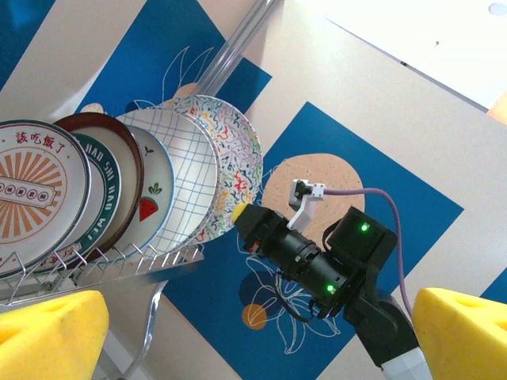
the strawberry plate at [150, 198] from gripper fingertips ... 37.5 centimeters.
gripper approach distance the multicoloured speckled plate at [234, 146] ... 41.7 centimeters.
the grid plate at [186, 166] side-to-side offset from the gripper axis ... 10.9 centimeters left.
the multicoloured speckled plate at [234, 146] sideways distance from gripper ... 3.7 centimeters left.
the red sunburst plate at [32, 198] distance along gripper axis ... 22.6 centimeters.
the grid plate at [186, 166] depth estimate ... 48.7 centimeters.
